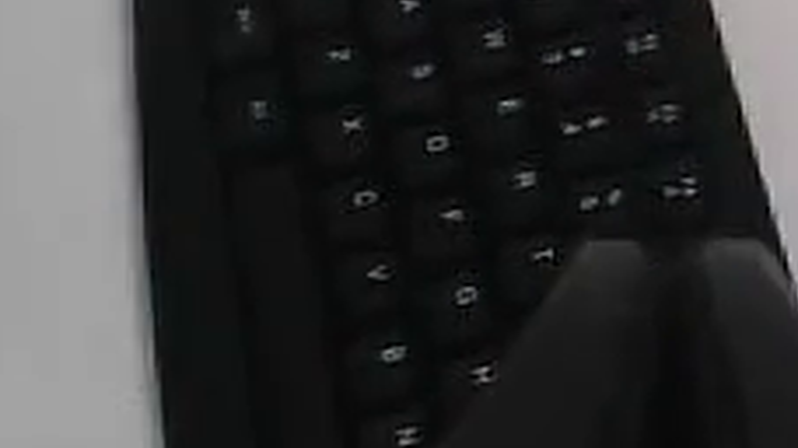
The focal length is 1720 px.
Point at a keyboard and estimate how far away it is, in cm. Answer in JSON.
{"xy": [432, 64], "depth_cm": 42.0}
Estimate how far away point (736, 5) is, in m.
0.444
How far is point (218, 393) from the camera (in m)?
0.391
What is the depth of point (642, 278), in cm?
10.9
